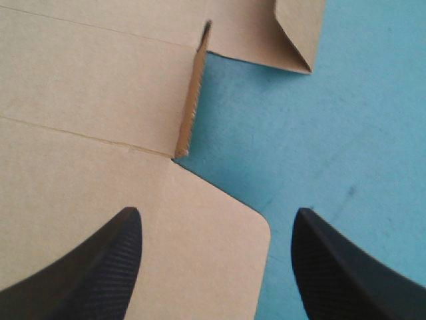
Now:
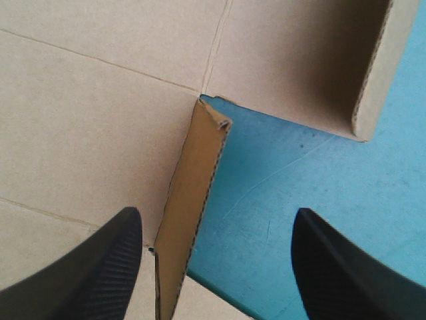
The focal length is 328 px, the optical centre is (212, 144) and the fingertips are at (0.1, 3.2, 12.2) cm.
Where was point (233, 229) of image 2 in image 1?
[228, 143]
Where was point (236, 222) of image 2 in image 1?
[230, 138]
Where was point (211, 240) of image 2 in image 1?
[214, 153]
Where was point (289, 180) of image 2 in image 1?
[263, 105]
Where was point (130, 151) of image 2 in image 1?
[154, 92]
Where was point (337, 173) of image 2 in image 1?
[294, 97]
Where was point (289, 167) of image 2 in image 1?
[262, 96]
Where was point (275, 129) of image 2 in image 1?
[250, 71]
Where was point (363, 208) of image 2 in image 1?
[315, 120]
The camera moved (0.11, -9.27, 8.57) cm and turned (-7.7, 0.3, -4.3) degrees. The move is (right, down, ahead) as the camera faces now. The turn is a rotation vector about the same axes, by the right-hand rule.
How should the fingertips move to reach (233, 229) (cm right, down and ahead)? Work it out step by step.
In image 1: (228, 143)
Lens distortion: small
Corrected for the turn = (228, 143) rotated by (7.7, -0.3, 4.3) degrees = (228, 100)
Parallax in y = 100 - 229 = -129 px
Pixels from centre = 100 - 144 = -44 px
Depth = (focal length * move down - pixels from centre * move ahead) / parallax = (328 * (-9.27) - (-44) * 8.57) / (-129) = (-3040.56 - (-377.08)) / (-129) = -2663.48 / (-129) = 20.6 cm
Right of the camera = (x - centre x) * depth / focal length = (233 - 212) * 20.6 / 328 = 1.3 cm
Down from the camera = (y - centre y) * depth / focal length = (229 - 144) * 20.6 / 328 = 5.3 cm
From the fingertips = (right, down, depth) - fingertips = (1.3, 5.3, 20.6) - (0.1, 3.2, 12.2) = (1.2, 2.1, 8.4) cm
Between the fingers? no
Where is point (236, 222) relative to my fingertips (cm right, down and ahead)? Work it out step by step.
In image 1: (230, 138)
Lens distortion: small
Corrected for the turn = (230, 138) rotated by (7.7, -0.3, 4.3) degrees = (231, 95)
Parallax in y = 95 - 222 = -127 px
Pixels from centre = 95 - 144 = -49 px
Depth = (focal length * move down - pixels from centre * move ahead) / parallax = (328 * (-9.27) - (-49) * 8.57) / (-127) = (-3040.56 - (-419.93)) / (-127) = -2620.63 / (-127) = 20.6 cm
Right of the camera = (x - centre x) * depth / focal length = (236 - 212) * 20.6 / 328 = 1.5 cm
Down from the camera = (y - centre y) * depth / focal length = (222 - 144) * 20.6 / 328 = 4.9 cm
From the fingertips = (right, down, depth) - fingertips = (1.5, 4.9, 20.6) - (0.1, 3.2, 12.2) = (1.4, 1.7, 8.4) cm
Between the fingers? no
